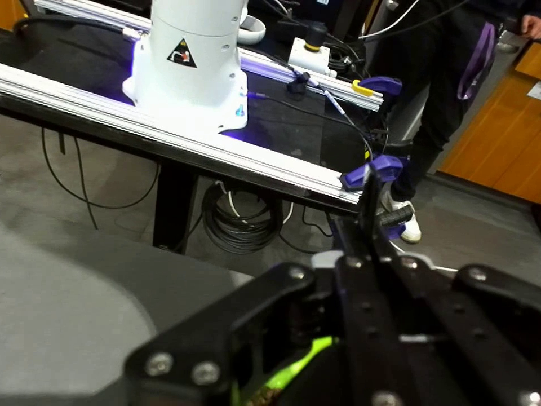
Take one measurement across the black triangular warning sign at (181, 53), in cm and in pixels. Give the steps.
True span ≈ 3.1 cm
Endpoints: (174, 48), (195, 64)
Span in the image = √((195 − 174)² + (64 − 48)²) = 26 px
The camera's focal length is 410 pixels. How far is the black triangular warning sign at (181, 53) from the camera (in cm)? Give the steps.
Depth = focal length × true span ÷ span in the image = 410 × 3.1 ÷ 26 = 48.9 cm
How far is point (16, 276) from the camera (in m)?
0.298
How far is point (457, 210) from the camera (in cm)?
225.7
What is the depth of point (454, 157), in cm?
222.5
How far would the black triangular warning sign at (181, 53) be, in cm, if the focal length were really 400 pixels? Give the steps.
Depth = focal length × true span ÷ span in the image = 400 × 3.1 ÷ 26 = 47.7 cm
